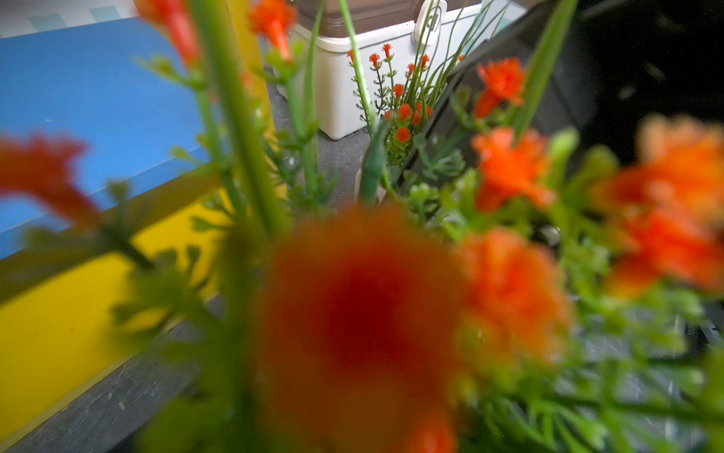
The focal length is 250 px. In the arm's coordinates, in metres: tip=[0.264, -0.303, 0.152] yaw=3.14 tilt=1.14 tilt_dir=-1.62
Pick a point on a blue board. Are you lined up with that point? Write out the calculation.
Blue board: at (76, 88)
Going straight down, the gripper lands at: (365, 363)
Gap right in the image ≈ -0.191 m
Gap up in the image ≈ 0.147 m
Image right, in the arm's axes = (cos(yaw), sin(yaw)) = (cos(3.14), sin(3.14)) = (-1.000, 0.002)
Image up, in the arm's axes = (-sin(yaw), cos(yaw)) = (-0.002, -1.000)
Move = gap right · image right + gap up · image up = -0.191 · (-1.000, 0.002) + 0.147 · (-0.002, -1.000) = (0.191, -0.147) m
Goal = tip + move = (0.264, -0.303) + (0.191, -0.147) = (0.455, -0.450) m
Distance to move = √(0.191² + (-0.147)²) = 0.241 m
Lined up (within 0.02 m)? 0.241 ≥ 0.02, so no
